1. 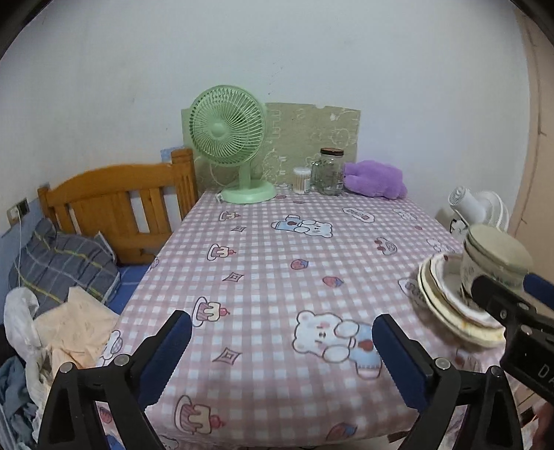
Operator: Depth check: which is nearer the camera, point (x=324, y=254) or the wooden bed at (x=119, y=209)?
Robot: point (x=324, y=254)
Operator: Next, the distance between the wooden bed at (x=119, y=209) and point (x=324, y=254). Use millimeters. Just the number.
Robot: 831
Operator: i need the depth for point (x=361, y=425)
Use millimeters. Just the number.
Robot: 142
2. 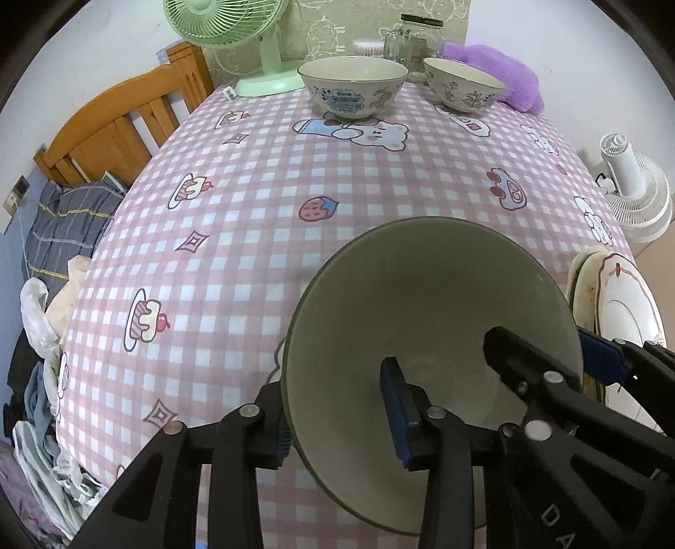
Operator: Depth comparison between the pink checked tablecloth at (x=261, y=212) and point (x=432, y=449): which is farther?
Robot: pink checked tablecloth at (x=261, y=212)
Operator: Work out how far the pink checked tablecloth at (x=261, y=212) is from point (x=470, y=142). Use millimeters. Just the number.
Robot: 255
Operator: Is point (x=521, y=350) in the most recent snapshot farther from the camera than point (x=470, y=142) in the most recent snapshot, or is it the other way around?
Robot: point (x=470, y=142) in the most recent snapshot
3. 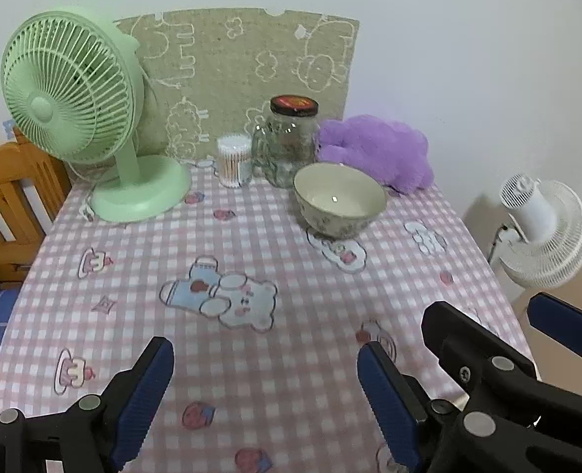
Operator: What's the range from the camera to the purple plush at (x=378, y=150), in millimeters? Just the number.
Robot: 487
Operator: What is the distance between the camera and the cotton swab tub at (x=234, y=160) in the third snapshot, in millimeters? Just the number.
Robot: 451
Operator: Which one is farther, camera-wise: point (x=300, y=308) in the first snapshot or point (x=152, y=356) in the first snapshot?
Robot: point (x=300, y=308) in the first snapshot
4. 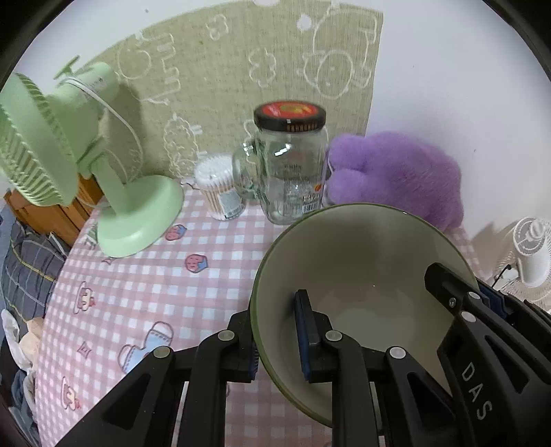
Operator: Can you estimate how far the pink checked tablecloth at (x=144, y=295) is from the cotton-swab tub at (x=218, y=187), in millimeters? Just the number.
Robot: 158
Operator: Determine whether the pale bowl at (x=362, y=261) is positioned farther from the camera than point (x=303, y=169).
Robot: no
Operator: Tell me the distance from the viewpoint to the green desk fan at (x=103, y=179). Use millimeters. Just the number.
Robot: 213
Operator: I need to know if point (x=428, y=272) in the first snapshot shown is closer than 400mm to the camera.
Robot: yes
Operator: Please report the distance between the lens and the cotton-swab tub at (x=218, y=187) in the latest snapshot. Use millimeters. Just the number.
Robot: 234
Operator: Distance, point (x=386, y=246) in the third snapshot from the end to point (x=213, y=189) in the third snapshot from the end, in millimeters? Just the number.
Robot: 200
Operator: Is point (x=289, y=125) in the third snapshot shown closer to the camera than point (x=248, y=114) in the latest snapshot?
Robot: no
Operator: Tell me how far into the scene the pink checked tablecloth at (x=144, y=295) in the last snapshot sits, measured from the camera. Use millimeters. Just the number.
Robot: 212
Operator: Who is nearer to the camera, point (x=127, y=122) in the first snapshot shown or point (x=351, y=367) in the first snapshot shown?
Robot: point (x=351, y=367) in the first snapshot shown
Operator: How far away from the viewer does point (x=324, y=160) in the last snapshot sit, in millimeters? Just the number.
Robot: 213
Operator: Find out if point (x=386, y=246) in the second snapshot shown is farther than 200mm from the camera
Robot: no
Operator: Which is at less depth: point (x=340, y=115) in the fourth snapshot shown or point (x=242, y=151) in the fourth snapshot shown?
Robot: point (x=242, y=151) in the fourth snapshot shown
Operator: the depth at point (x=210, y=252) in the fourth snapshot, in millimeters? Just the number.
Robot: 249
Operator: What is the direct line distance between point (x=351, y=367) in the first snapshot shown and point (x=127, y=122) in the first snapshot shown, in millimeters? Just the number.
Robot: 939
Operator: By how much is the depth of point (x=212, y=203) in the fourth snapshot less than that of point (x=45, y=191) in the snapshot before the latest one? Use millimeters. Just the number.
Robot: 212
